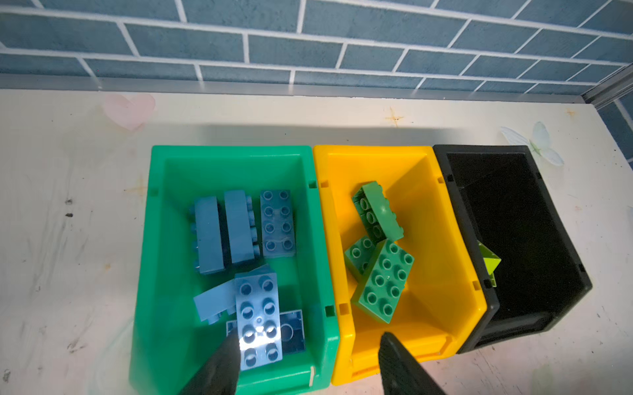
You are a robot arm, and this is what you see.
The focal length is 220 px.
the blue brick at pixel (278, 224), width
Report lengths in inches. Number only.
Answer:
1.2
Work out how long the blue brick at pixel (278, 224) is. Report lengths in inches. Number only.
Answer:
2.5
Which is further off, the black bin at pixel (506, 214) or the yellow bin at pixel (440, 309)?
Answer:
black bin
How far does the light blue lego at pixel (238, 203) extend at its longest? Report lengths in inches. Number only.
Answer:
2.5
